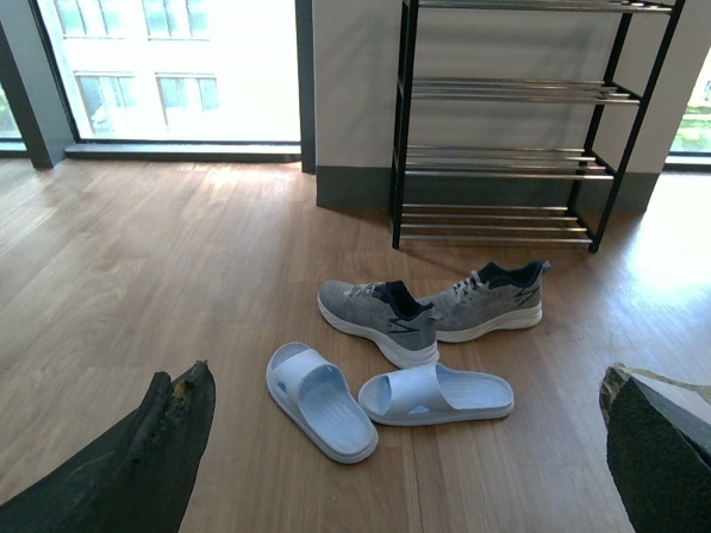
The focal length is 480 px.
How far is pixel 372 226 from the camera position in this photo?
4.007 feet

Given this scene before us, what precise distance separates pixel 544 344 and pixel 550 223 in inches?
20.29

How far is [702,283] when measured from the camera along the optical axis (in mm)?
994

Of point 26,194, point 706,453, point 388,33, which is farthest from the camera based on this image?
point 26,194

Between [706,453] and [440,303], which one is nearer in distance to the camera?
[706,453]

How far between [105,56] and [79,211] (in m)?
0.74

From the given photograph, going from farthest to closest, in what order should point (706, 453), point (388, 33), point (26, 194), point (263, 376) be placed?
point (26, 194) → point (388, 33) → point (263, 376) → point (706, 453)

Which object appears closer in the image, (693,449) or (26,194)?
(693,449)

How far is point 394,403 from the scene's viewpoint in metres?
0.66

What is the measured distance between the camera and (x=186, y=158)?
5.400ft

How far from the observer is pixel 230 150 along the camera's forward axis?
1.66 m

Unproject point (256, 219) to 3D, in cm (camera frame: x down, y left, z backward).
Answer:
(-12.4, 26.1, -126.4)

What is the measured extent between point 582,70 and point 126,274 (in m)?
1.15

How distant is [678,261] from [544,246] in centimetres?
29.6

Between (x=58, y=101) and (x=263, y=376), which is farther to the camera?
(x=58, y=101)

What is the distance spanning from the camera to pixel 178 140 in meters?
1.76

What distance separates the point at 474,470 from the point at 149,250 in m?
0.87

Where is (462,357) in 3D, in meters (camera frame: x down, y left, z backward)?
(0.156, -0.183, -0.805)

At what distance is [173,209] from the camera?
1.31 meters

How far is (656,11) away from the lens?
878 mm

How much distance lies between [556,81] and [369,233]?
0.57 m

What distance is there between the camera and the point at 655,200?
53.44 inches

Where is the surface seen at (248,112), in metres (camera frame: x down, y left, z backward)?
(-0.584, 0.406, -1.817)
